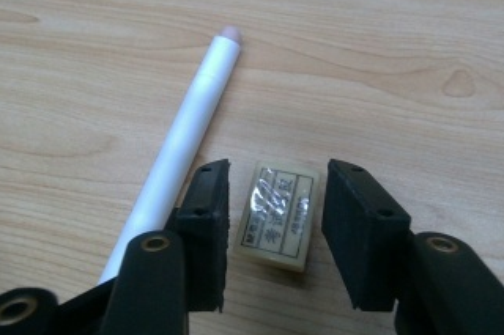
Q: If the camera had to dodge the white pen at (156, 198), which way should it dodge, right or left?
A: Right
Q: If we want the white pen at (156, 198) and the small eraser at (274, 224) less likely to touch, which way should the white pen at (156, 198) be nudged sideways in the picture, right or left?
A: Left
